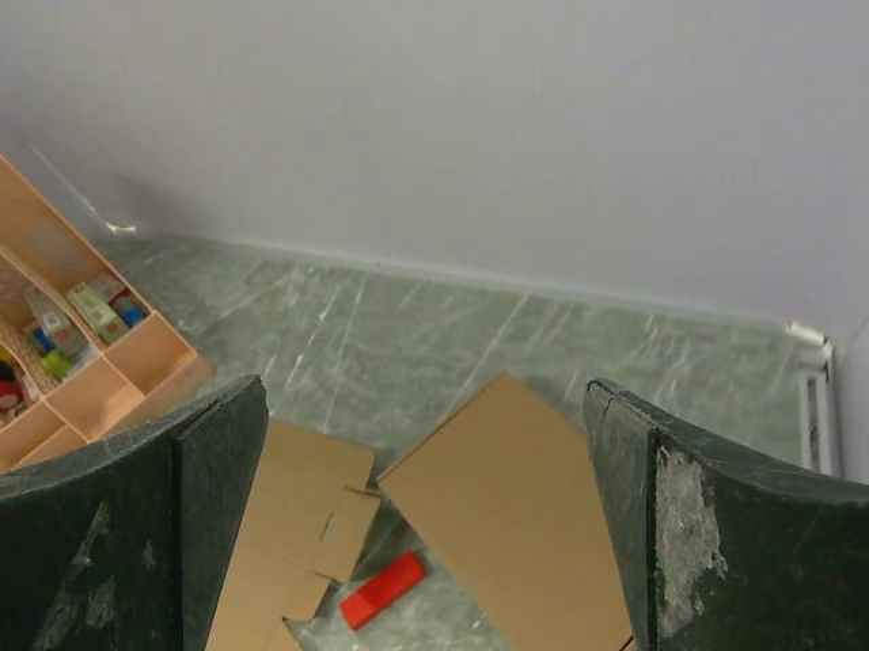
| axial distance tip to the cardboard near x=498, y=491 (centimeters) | 11.8 |
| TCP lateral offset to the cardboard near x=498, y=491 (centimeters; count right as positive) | 5.5 |
